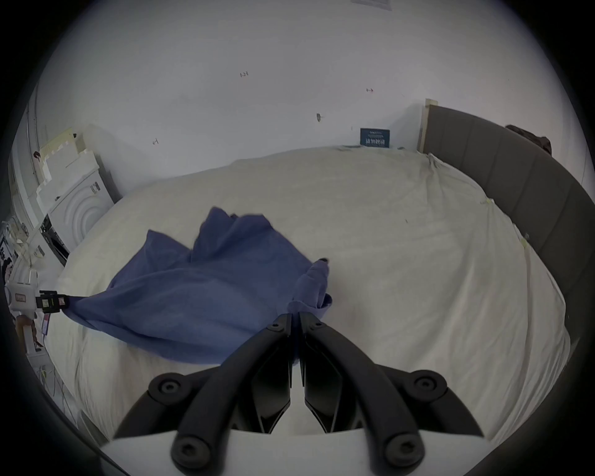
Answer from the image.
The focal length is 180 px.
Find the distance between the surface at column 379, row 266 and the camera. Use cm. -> approximately 28.3 centimetres
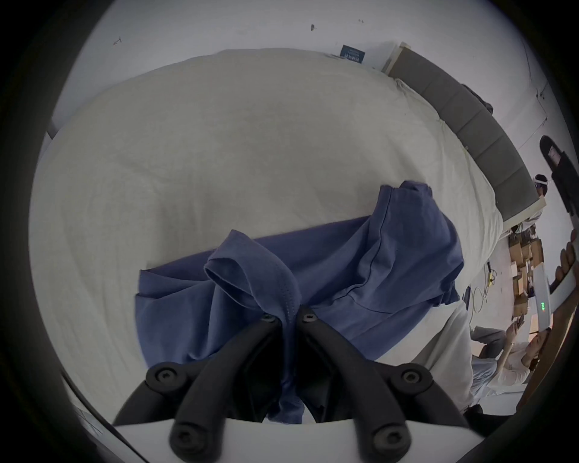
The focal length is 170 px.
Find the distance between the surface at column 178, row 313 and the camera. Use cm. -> approximately 12.3 centimetres
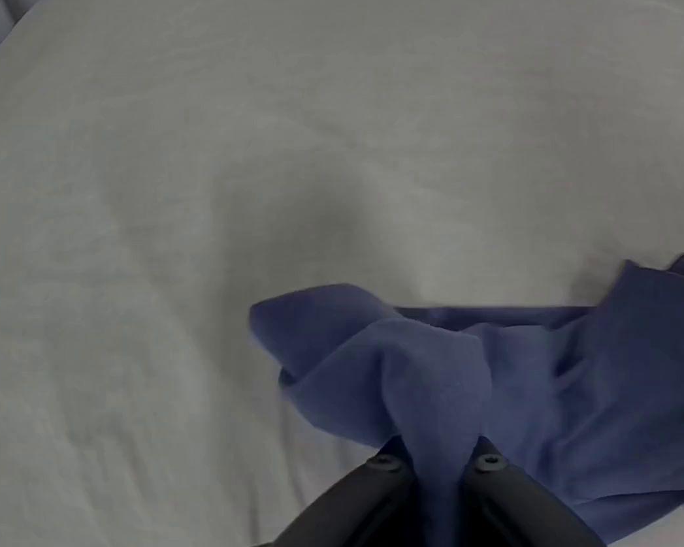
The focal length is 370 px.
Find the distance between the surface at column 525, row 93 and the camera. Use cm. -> approximately 29.5 centimetres
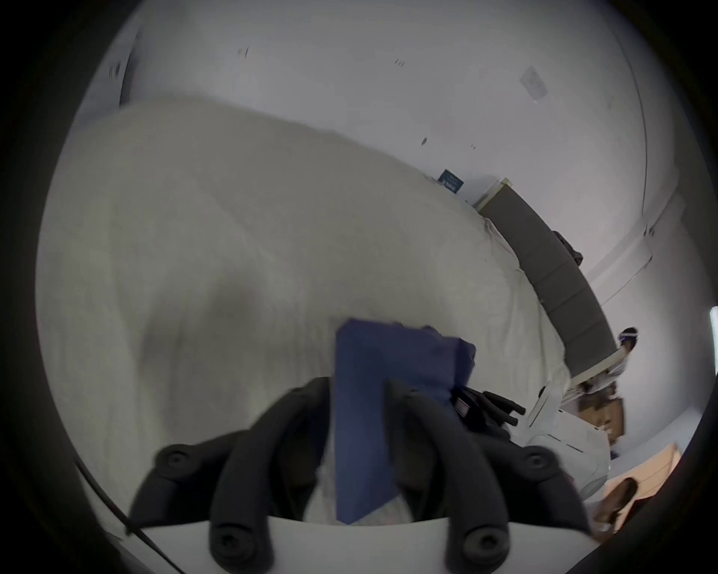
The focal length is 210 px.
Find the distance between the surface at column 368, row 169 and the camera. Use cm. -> approximately 60.0 centimetres
